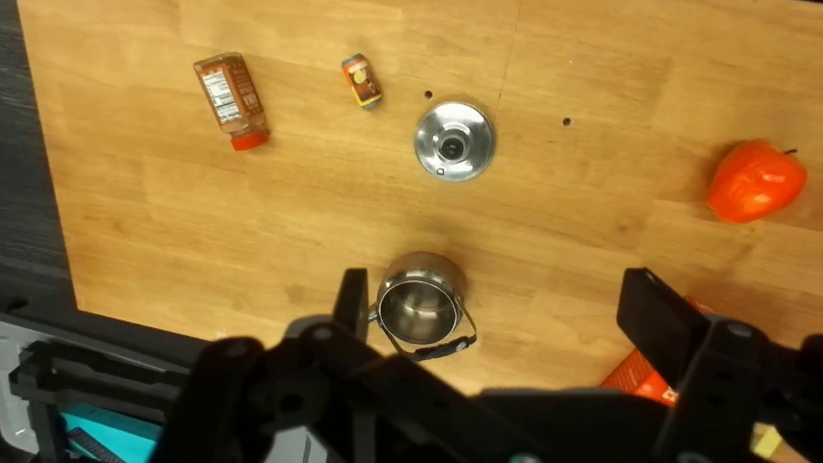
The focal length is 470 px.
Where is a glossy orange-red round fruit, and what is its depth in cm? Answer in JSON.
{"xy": [758, 181], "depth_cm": 46.4}
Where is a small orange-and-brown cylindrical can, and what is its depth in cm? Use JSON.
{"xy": [361, 80], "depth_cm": 52.4}
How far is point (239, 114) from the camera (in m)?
0.550
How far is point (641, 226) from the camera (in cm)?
56.8
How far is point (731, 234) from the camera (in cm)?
55.5
